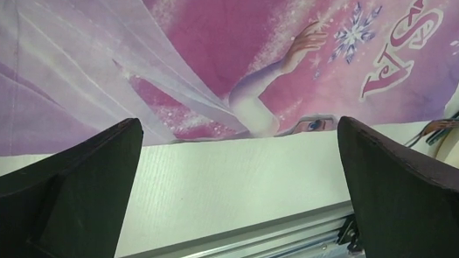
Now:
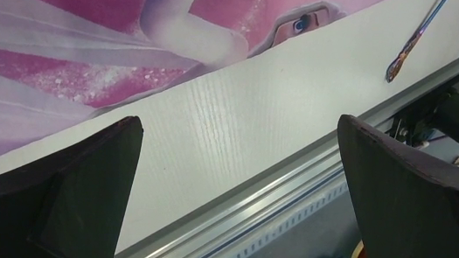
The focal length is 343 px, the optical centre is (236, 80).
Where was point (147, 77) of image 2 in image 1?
[215, 129]
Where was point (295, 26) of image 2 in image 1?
[310, 125]
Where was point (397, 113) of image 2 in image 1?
[349, 215]
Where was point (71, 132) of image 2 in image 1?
[150, 149]
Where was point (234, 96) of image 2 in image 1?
[253, 160]
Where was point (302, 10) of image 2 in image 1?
[318, 116]
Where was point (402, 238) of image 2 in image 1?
on the gripper
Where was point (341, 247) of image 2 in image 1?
out of view
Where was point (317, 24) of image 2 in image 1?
[323, 128]
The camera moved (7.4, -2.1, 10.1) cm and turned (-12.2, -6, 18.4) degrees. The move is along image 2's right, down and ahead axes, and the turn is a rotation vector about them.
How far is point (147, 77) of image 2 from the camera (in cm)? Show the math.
Same point in image 1: (215, 129)
Lens distortion: small
Without the rotation = (215, 129) rotated by (12.2, 6, -18.4) degrees = (255, 55)
Shift in x = 255 - 147 = 108 px
Pixels from centre = 255 - 236 = 19 px
Depth = (focal length × move right - pixels from centre × move ahead) / shift = (343 × 7.4 - 19 × 10.1) / 108 = (2538.2 - 191.9) / 108 = 2346.3 / 108 = 21.7 cm
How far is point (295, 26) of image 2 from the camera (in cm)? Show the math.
Same point in image 1: (310, 125)
Lens distortion: small
Without the rotation = (310, 125) rotated by (12.2, 6, -18.4) degrees = (347, 21)
Shift in x = 347 - 295 = 52 px
Pixels from centre = 347 - 236 = 111 px
Depth = (focal length × move right - pixels from centre × move ahead) / shift = (343 × 7.4 - 111 × 10.1) / 52 = (2538.2 - 1121.1) / 52 = 1417.1 / 52 = 27.3 cm
